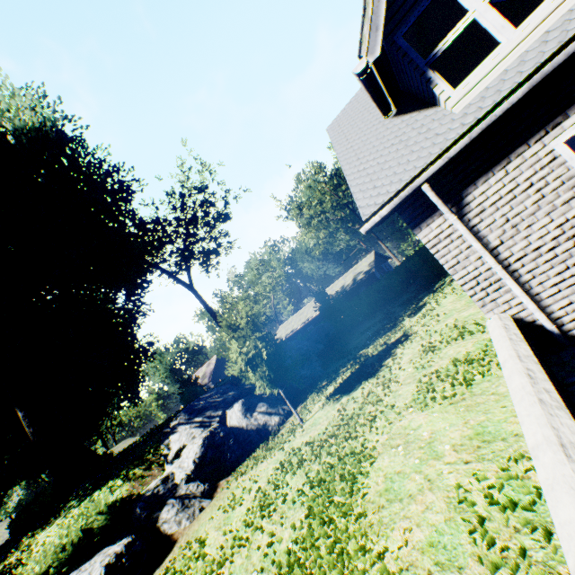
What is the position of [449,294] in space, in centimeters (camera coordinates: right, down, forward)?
(665, 28, 1178)

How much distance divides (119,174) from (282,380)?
1923cm

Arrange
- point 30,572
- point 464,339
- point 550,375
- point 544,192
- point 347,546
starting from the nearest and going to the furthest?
point 550,375
point 347,546
point 544,192
point 464,339
point 30,572

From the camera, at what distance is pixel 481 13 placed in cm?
431

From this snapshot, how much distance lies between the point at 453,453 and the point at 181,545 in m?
7.69

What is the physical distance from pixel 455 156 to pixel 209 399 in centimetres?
1376

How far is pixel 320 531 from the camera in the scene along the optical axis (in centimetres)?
433

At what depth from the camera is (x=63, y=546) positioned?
26.7 ft

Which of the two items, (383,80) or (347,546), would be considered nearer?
(347,546)

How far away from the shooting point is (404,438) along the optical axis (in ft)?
16.7

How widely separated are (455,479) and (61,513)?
15.4 m

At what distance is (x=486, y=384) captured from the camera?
16.0 feet

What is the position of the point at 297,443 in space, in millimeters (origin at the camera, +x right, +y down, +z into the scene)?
(316, 4765, 8789)

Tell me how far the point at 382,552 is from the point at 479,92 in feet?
21.3

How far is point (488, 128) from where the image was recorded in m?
4.08

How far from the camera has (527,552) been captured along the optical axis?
7.84 ft

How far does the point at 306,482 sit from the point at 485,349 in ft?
15.1

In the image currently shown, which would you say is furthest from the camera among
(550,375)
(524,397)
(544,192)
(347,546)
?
(544,192)

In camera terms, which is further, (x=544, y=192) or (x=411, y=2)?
(x=411, y=2)

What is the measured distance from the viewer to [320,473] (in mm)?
5961

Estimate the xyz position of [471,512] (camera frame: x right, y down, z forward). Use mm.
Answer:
(1895, 2321, 2965)

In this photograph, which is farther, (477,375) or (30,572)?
(30,572)

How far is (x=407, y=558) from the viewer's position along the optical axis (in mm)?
3025
